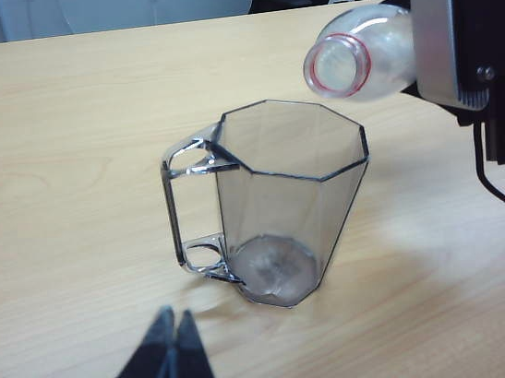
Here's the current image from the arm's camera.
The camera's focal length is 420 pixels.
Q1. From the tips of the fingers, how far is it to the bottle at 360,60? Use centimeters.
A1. 17.1 cm

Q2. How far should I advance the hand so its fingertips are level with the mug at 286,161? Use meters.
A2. 0.159 m

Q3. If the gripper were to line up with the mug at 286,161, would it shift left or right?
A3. right

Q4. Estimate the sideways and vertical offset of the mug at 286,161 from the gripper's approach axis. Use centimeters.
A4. right 5.0 cm, down 4.7 cm

